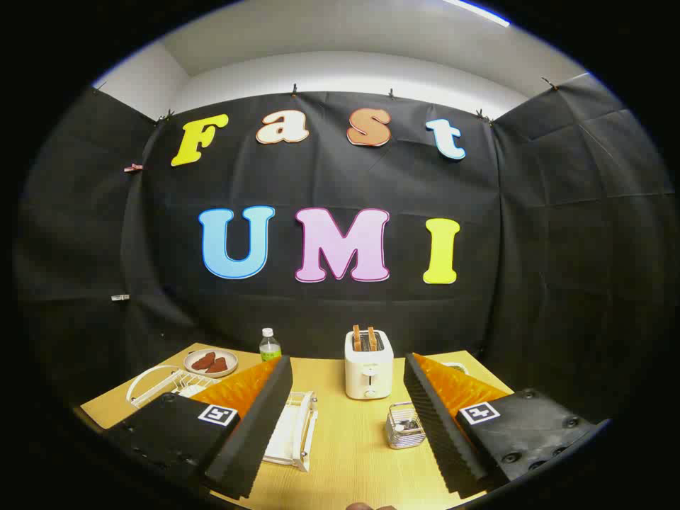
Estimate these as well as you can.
Which of these two is further from the camera: the spot at 174,229, the spot at 448,112?

the spot at 448,112

How far from the camera would you say the spot at 356,200 is (inches)?

around 34.2 in

Depth of the spot at 503,235 from the viewer (inches)?

around 36.2 in

